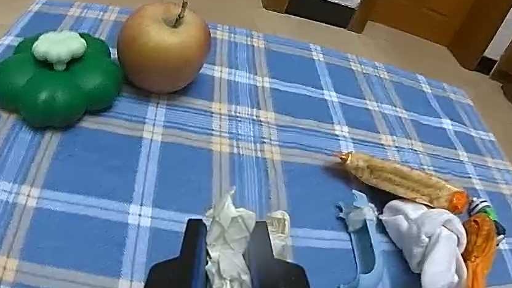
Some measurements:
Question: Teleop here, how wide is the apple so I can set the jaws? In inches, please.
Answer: 2.6 inches

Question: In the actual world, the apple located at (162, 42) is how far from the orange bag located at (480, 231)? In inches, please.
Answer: 9.9 inches

